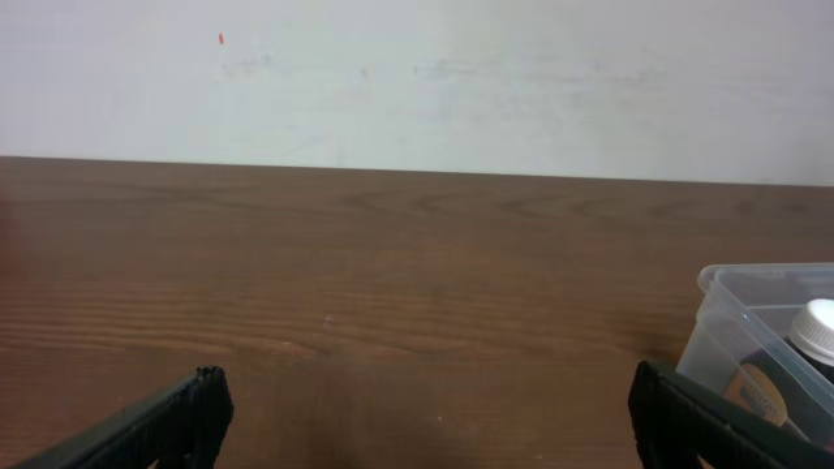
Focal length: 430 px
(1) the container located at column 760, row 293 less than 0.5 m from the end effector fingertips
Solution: Yep
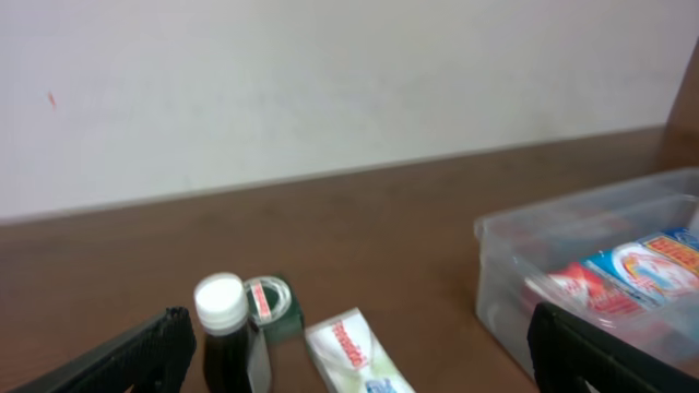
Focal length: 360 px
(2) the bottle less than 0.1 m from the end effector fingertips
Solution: Nope
